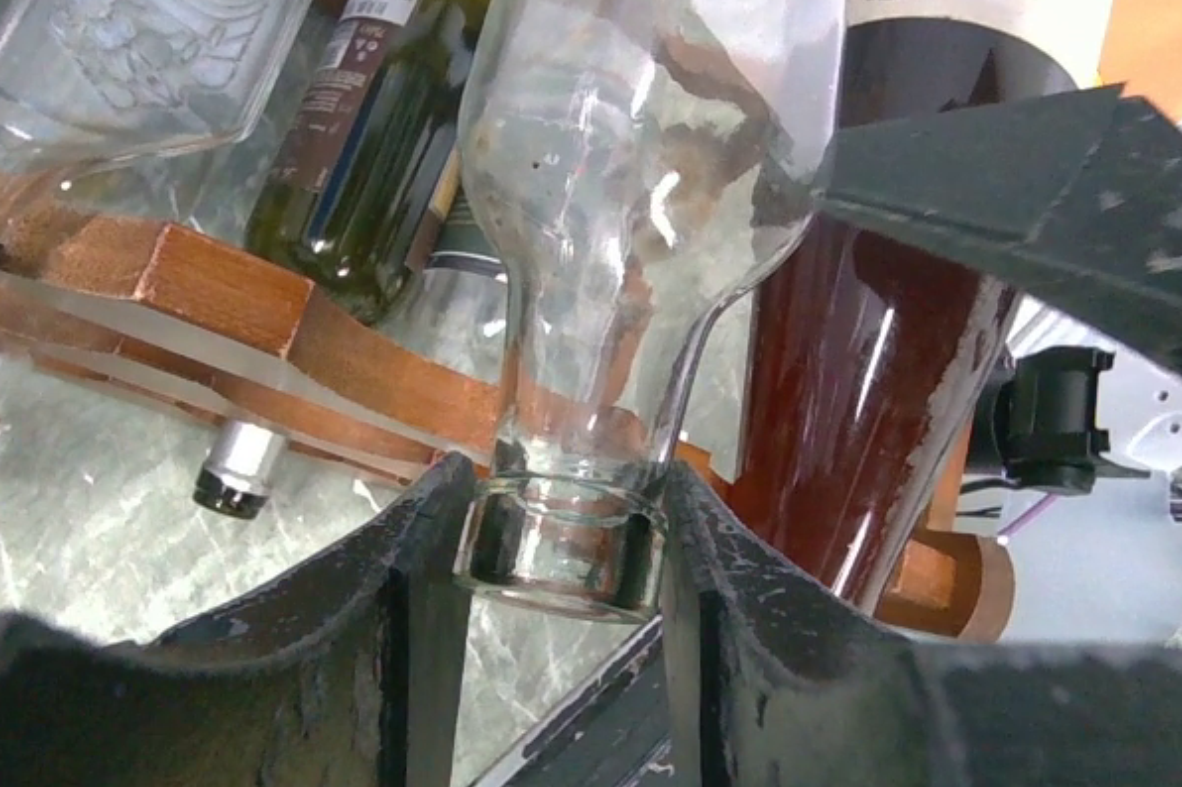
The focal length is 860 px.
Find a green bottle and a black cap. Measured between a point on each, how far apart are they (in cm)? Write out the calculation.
Green bottle: at (344, 224), depth: about 35.2 cm
Black cap: at (221, 498), depth: about 34.3 cm
Offset across the image: about 12.1 cm
Depth offset = 35.2 - 34.3 = 0.9 cm
Total distance = sqrt(offset across the image^2 + depth offset^2) = sqrt(12.1^2 + 0.9^2) = 12.1 cm
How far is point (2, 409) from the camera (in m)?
0.341
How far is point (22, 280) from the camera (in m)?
0.148
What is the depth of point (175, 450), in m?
0.373
